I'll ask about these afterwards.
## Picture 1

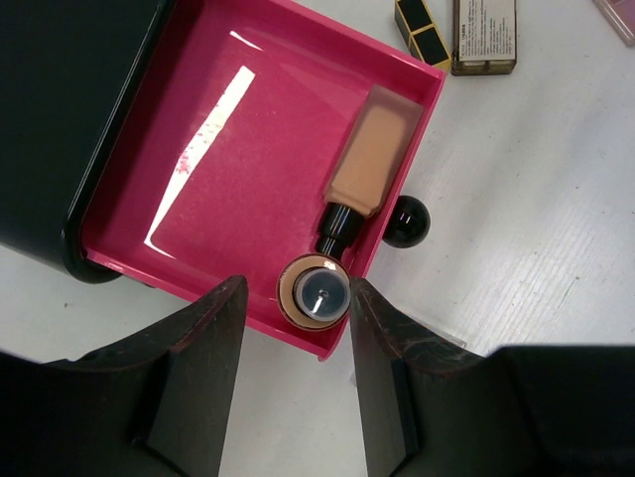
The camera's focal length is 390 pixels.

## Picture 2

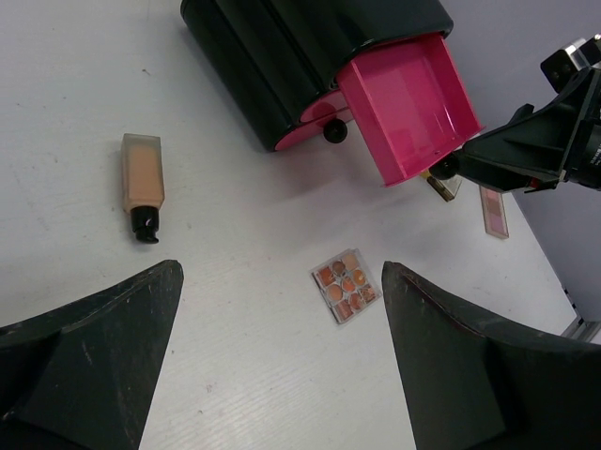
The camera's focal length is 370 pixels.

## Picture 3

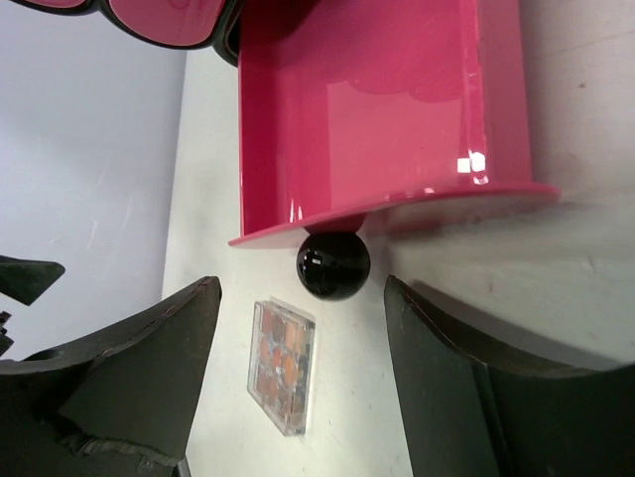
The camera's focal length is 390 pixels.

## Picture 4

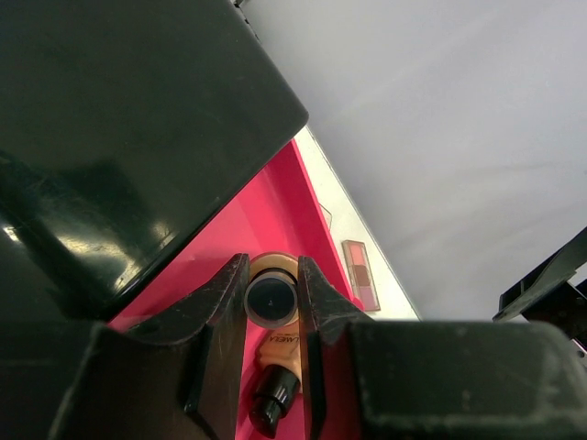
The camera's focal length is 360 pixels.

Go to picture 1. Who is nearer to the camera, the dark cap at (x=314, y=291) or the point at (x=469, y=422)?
The point at (x=469, y=422)
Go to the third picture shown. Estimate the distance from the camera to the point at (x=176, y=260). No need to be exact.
68 centimeters
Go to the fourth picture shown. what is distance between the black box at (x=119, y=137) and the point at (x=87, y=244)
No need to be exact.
4 centimeters
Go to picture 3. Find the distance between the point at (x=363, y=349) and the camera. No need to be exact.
18 centimeters
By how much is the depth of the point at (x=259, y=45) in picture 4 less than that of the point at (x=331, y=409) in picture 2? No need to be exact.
17 centimeters
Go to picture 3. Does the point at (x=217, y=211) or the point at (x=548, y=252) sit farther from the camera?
The point at (x=217, y=211)
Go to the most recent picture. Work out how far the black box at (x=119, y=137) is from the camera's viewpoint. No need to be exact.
11 centimeters
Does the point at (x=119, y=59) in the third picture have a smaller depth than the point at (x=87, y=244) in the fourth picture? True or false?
False
